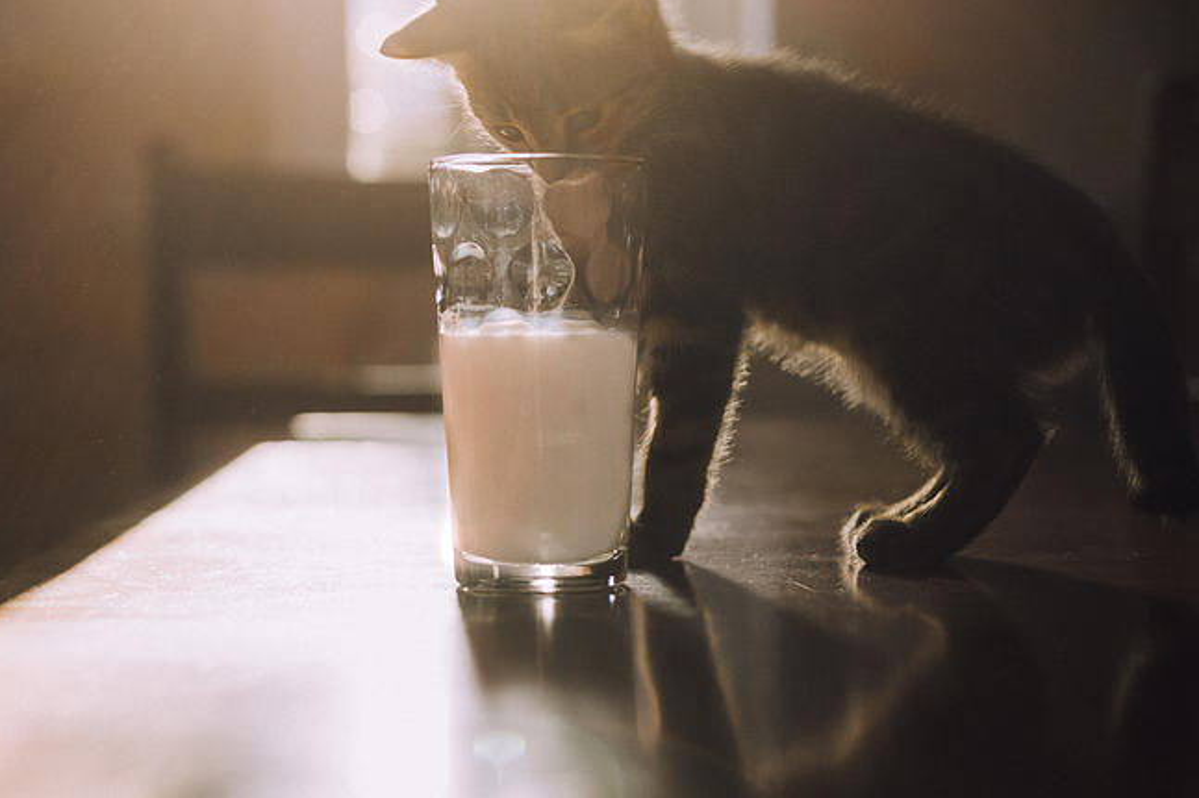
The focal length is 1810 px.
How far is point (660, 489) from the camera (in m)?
0.632
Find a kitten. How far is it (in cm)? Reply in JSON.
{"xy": [821, 250], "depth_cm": 64.0}
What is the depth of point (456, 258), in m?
0.581
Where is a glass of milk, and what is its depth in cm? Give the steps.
Location: (538, 361)
Edge pixels: (534, 154), (542, 591)
Size in pixels = √((542 − 534)² + (591 − 154)²) = 437 px
True size ≈ 13.8 cm
Depth = focal length × true size ÷ size in pixels = 1810 × 13.8 ÷ 437 = 57.2 cm
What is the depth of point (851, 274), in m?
0.636
